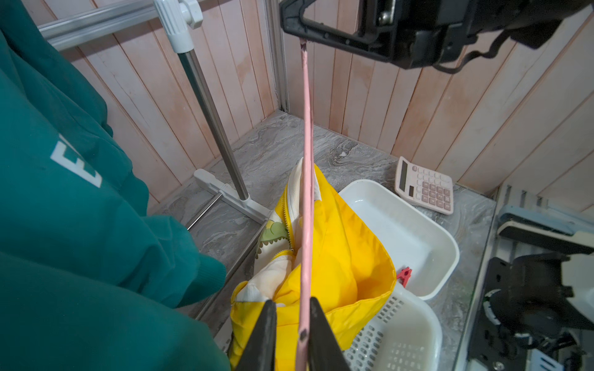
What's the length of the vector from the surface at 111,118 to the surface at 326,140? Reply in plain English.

Around 56.0 centimetres.

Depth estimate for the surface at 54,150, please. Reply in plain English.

The surface at 54,150 sits about 11.5 centimetres away.

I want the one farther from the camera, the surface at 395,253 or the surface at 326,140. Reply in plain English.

My answer is the surface at 326,140.

